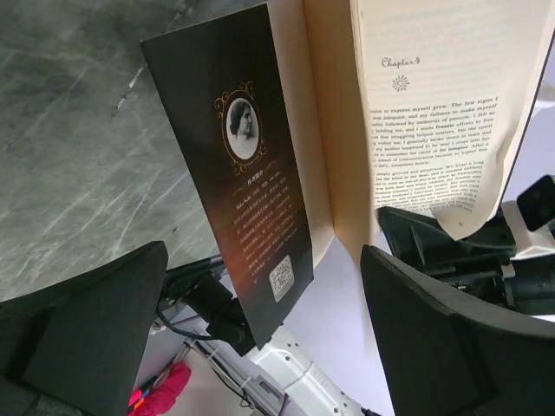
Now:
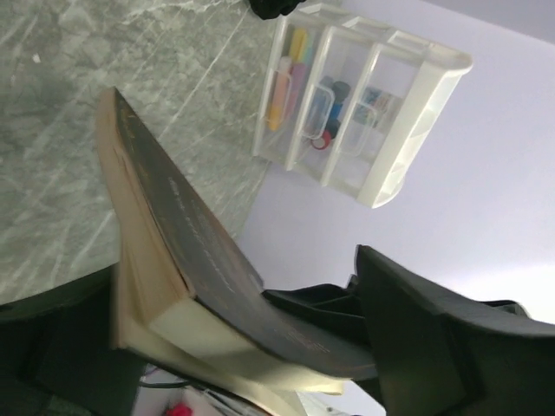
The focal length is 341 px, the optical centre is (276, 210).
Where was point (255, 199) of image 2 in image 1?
hidden
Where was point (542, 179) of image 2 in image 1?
out of view
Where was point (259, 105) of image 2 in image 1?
hidden
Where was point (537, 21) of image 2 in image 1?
out of view
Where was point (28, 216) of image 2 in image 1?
[136, 152]
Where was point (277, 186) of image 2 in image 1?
hidden
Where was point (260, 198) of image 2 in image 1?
hidden
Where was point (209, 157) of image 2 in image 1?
hidden
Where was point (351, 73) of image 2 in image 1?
hidden
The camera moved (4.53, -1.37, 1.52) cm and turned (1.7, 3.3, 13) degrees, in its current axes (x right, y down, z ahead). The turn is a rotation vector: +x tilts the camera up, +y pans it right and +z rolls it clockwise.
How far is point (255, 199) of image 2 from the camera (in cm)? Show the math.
In image 1: hidden, so can't triangulate
Estimated depth: about 77.5 cm
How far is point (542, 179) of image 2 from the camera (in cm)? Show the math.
In image 1: out of view, so can't triangulate
Estimated depth: about 68.4 cm
